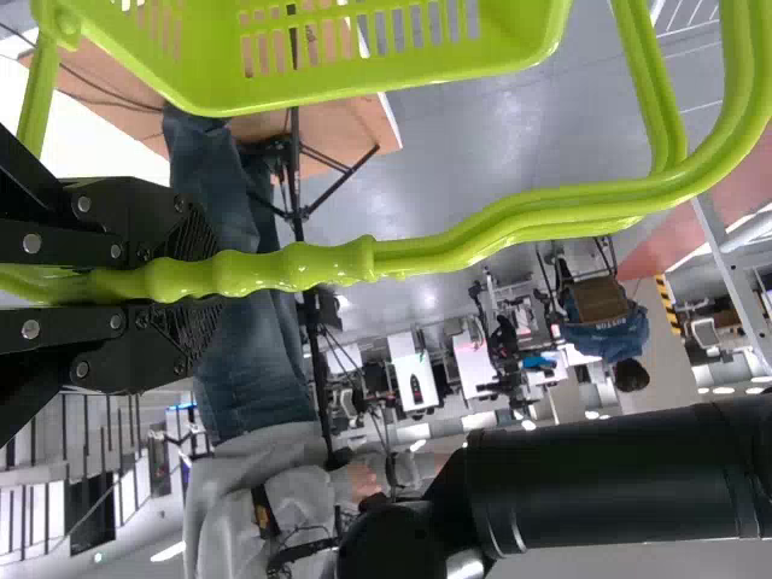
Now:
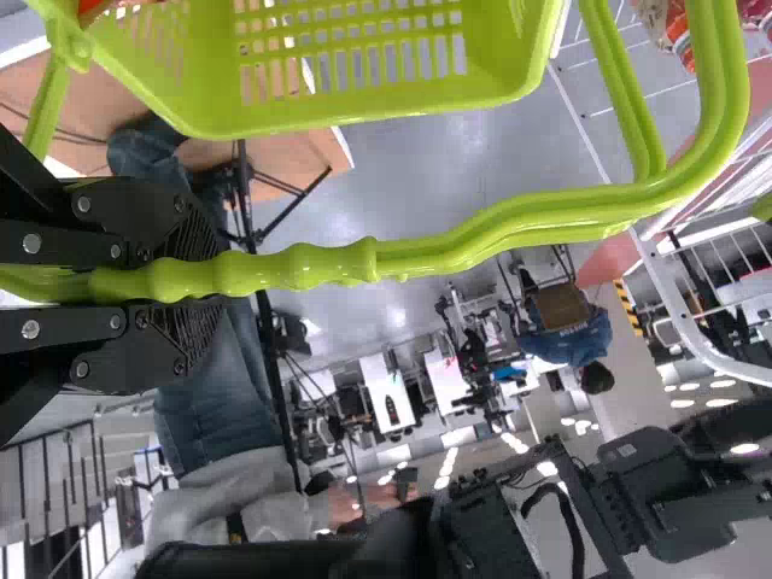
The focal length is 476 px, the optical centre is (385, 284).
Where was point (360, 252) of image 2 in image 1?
moved
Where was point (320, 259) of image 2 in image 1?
moved
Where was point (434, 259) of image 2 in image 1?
moved
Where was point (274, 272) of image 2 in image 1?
moved
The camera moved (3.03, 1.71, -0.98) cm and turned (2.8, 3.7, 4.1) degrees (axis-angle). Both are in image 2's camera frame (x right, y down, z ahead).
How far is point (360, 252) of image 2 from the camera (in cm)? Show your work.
Match in image 1: it moved, so can't triangulate
Depth by eye ≈ 15.9 cm
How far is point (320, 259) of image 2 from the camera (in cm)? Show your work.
Match in image 1: it moved, so can't triangulate
Depth by eye ≈ 16.0 cm
